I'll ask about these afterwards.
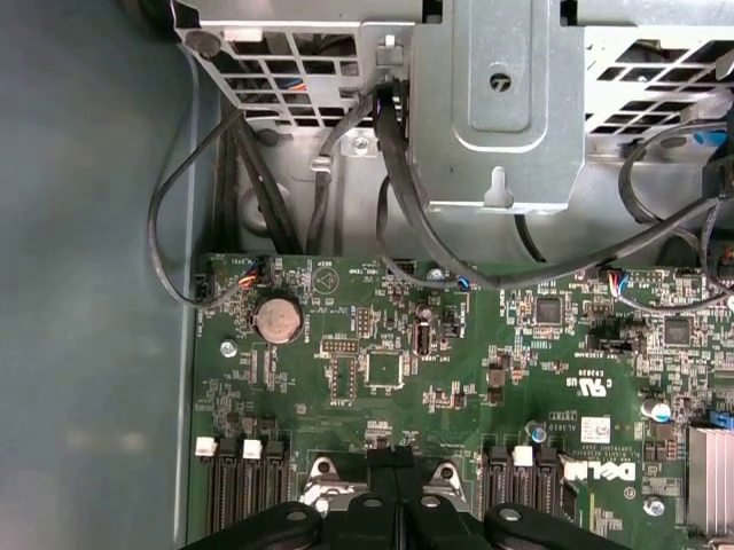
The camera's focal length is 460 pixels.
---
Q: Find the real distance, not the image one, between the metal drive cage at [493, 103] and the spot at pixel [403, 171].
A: The distance of the metal drive cage at [493, 103] from the spot at pixel [403, 171] is about 3.2 centimeters.
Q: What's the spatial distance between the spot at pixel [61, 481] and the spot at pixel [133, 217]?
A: Between the spot at pixel [61, 481] and the spot at pixel [133, 217], the distance is 8.7 centimeters.
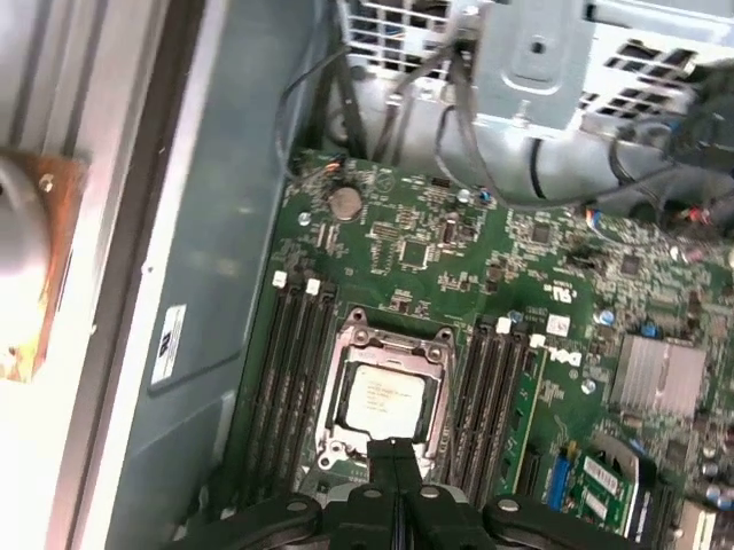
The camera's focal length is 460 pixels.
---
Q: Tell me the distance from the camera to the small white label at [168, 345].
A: From the viewpoint of this photo, the small white label at [168, 345] is 17.8 centimeters away.
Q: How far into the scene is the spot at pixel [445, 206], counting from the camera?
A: The camera depth at the spot at pixel [445, 206] is 28.5 centimeters.
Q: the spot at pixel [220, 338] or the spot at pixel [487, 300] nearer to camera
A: Looking at the spot at pixel [220, 338] and the spot at pixel [487, 300], what sits nearer the lens is the spot at pixel [220, 338].
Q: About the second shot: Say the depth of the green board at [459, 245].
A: The camera depth at the green board at [459, 245] is 28.4 centimeters.
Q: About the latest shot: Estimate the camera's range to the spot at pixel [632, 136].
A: The estimated depth of the spot at pixel [632, 136] from the camera is 29.6 centimeters.
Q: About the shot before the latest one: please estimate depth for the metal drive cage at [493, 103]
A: The camera sees the metal drive cage at [493, 103] at a depth of 12.8 centimeters.
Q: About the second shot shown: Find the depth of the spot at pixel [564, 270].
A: The distance from the camera to the spot at pixel [564, 270] is 28.1 centimeters.
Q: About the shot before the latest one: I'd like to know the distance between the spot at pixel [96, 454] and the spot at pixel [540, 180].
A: Between the spot at pixel [96, 454] and the spot at pixel [540, 180], the distance is 16.1 centimeters.
